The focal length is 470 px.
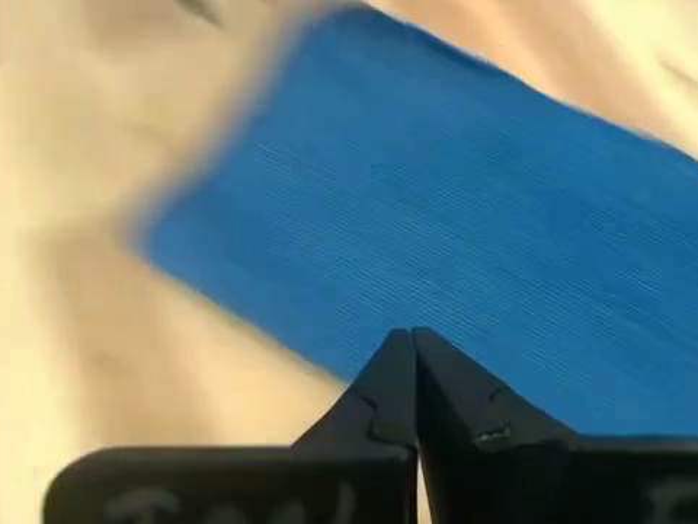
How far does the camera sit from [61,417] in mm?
162

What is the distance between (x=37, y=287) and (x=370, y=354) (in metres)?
0.127

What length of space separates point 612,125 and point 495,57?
5.8 centimetres

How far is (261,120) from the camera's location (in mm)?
198

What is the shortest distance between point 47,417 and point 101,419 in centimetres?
1.9

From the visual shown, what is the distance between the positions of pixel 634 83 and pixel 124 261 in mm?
224

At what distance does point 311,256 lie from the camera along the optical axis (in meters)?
0.176

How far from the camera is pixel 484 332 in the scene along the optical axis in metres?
0.165

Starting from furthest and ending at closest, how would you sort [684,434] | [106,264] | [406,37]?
[406,37]
[106,264]
[684,434]

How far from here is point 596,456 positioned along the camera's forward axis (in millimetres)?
35

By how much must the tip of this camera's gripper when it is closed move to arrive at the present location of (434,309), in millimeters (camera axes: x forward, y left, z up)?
(60, -17, 2)

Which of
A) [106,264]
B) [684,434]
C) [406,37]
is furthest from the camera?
[406,37]

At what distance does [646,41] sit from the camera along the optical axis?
0.684 ft

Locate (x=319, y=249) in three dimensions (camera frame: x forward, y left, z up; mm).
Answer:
(177, 11, 5)

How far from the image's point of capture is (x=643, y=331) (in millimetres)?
163

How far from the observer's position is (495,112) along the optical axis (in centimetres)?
19.5

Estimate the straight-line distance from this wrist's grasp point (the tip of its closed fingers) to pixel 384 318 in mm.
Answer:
59

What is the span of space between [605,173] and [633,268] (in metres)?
0.040

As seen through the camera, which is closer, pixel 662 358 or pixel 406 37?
pixel 662 358

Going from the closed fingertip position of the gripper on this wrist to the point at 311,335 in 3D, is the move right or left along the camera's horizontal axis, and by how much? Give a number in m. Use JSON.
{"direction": "left", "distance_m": 0.026}

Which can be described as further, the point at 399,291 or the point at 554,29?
the point at 554,29

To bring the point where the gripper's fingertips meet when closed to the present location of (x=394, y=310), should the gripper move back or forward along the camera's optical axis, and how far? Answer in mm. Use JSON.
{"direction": "forward", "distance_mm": 60}

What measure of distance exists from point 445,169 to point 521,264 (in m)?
0.047

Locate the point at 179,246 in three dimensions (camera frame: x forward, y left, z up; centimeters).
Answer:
(18.0, 6.4, 0.6)

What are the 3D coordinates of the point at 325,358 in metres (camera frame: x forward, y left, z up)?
(0.164, 0.008, -0.034)

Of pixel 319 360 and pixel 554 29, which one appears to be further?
pixel 554 29

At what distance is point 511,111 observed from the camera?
195 millimetres
